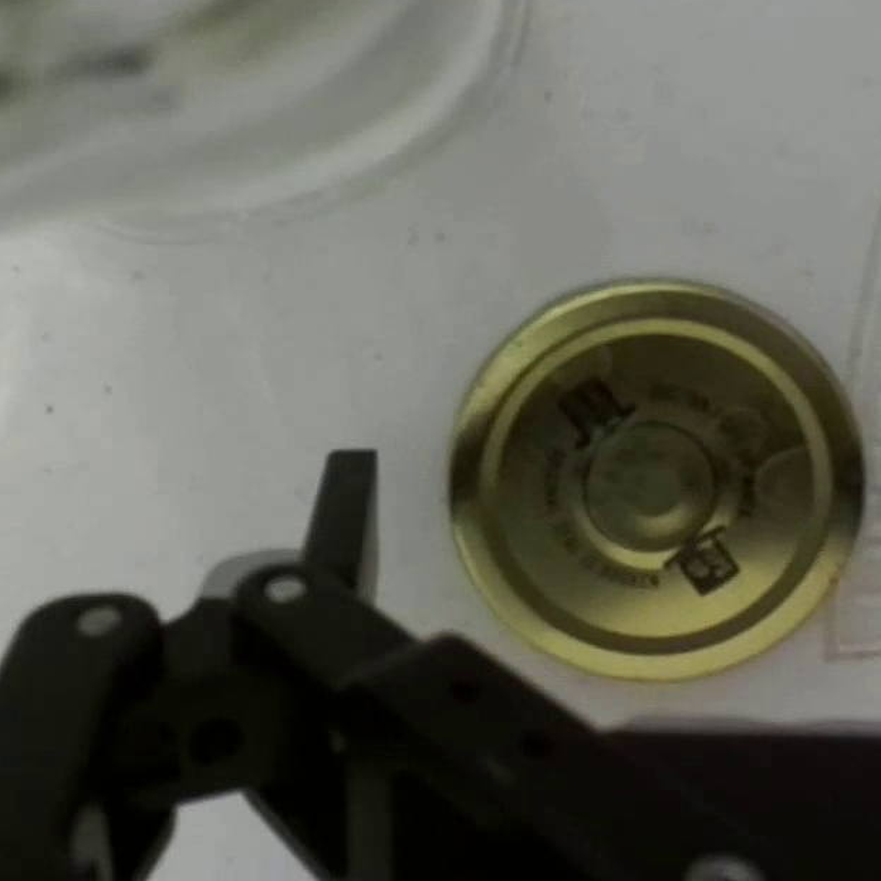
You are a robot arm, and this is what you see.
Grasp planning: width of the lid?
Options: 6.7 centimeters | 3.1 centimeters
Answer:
6.7 centimeters
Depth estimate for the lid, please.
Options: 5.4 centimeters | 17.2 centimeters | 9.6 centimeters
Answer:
17.2 centimeters
